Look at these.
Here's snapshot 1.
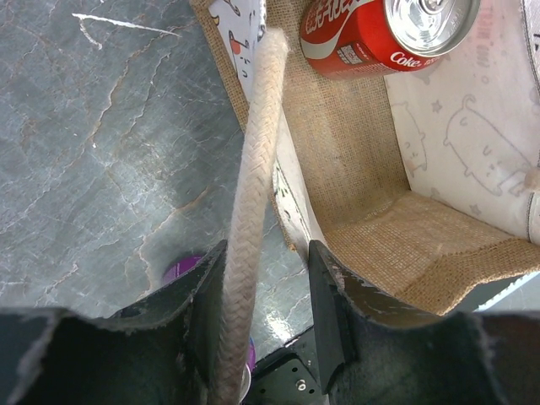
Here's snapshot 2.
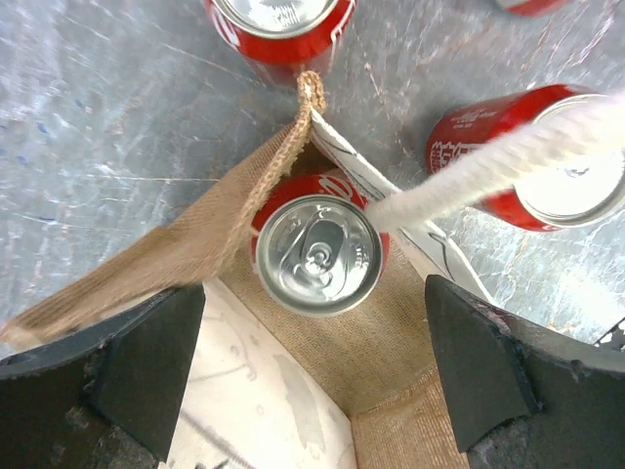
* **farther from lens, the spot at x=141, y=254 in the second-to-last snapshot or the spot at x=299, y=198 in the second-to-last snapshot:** The spot at x=141, y=254 in the second-to-last snapshot.
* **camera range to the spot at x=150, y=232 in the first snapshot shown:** 27.2 cm.
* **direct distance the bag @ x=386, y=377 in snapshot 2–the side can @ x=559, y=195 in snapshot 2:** 19.9 cm.
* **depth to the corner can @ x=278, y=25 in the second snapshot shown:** 14.0 cm.
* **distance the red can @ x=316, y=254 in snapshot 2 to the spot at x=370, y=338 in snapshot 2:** 15.9 cm.
